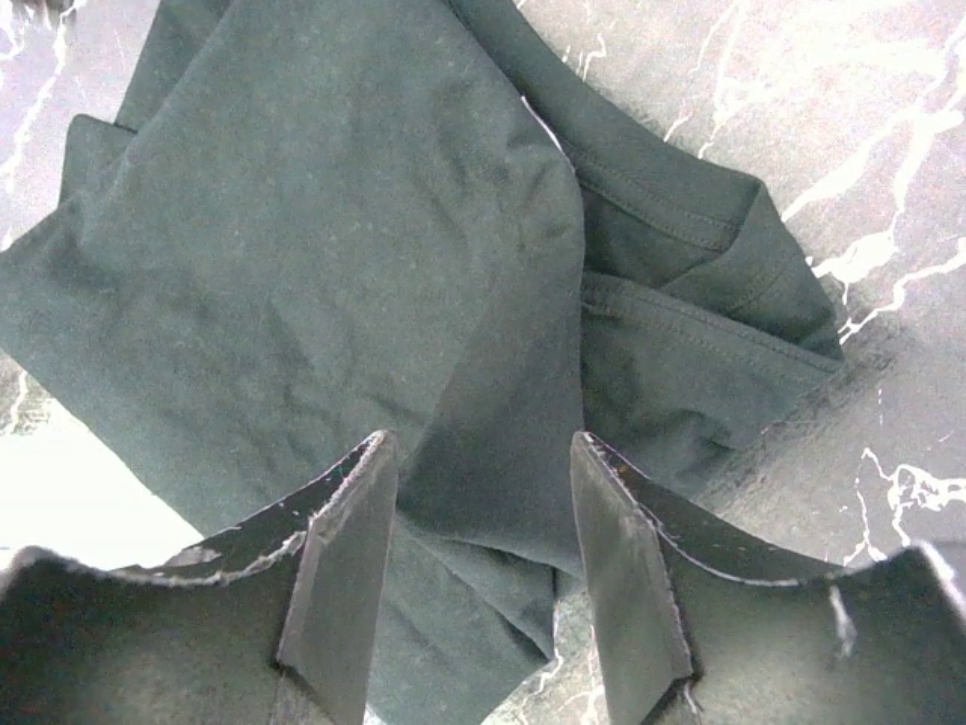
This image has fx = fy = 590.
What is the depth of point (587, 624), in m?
0.25
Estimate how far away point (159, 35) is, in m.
0.24
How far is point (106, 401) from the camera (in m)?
0.22
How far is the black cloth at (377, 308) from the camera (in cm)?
22.0
